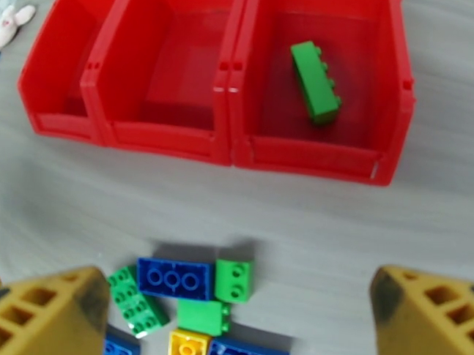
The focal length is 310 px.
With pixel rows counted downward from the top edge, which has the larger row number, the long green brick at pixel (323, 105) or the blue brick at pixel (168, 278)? the blue brick
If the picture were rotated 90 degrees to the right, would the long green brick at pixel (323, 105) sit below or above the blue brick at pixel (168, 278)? below
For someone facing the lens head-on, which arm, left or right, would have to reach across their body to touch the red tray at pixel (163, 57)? left
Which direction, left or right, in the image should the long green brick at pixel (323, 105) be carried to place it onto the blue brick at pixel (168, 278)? left
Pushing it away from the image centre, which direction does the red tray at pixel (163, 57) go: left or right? left
